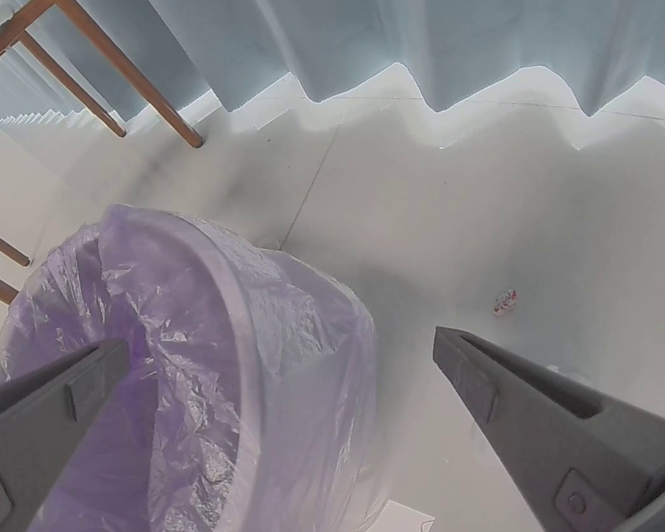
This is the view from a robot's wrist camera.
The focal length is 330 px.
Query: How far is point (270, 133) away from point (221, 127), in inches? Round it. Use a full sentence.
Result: Going straight from point (270, 133) to point (221, 127) covers 5 in.
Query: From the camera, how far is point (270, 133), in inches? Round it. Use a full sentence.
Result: The distance from the camera to point (270, 133) is 20 in.
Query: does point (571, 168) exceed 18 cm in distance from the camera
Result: yes
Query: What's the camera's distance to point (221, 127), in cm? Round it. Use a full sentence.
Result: The depth of point (221, 127) is 55 cm.
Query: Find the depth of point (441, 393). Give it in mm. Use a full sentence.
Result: Point (441, 393) is at a depth of 315 mm.
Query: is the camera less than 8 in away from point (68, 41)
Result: no
